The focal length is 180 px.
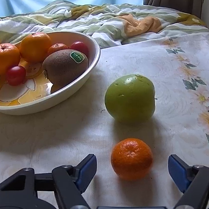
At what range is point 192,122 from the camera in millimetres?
190

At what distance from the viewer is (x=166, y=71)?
25.8 cm

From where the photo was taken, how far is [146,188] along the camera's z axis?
0.471 ft

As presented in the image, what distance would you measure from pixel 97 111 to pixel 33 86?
10.6 centimetres

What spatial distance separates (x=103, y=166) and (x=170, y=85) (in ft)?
0.473

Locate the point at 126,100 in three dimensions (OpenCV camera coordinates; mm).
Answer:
(21, -4, 170)

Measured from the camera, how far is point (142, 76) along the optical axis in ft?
0.586

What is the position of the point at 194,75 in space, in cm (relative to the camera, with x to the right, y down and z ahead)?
(13.6, -4.6, 24.7)

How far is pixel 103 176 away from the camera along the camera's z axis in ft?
0.511

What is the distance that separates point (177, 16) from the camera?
2.861 feet

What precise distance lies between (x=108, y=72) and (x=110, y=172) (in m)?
0.152

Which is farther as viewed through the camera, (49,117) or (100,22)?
(100,22)

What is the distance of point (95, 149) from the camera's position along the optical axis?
6.93 inches

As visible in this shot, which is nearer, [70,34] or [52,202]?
[52,202]

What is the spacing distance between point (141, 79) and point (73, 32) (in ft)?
0.605

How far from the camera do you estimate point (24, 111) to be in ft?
0.634

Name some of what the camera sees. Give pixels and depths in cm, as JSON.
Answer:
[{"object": "flowered tablecloth", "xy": [177, 68], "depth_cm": 26.1}]

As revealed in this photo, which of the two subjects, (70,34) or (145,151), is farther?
(70,34)
